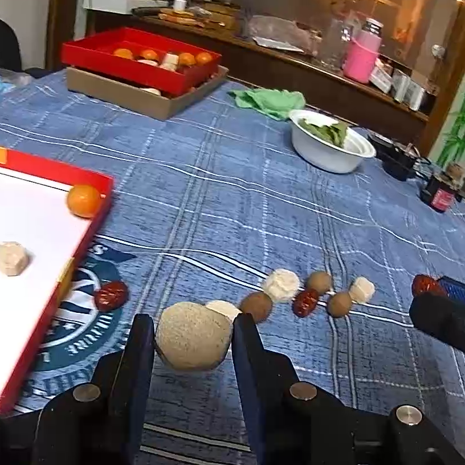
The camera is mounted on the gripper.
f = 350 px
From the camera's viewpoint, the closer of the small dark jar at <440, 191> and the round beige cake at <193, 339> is the round beige cake.
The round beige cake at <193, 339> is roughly 1.0 in across.
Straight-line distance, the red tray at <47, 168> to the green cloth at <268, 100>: 19.1 in.
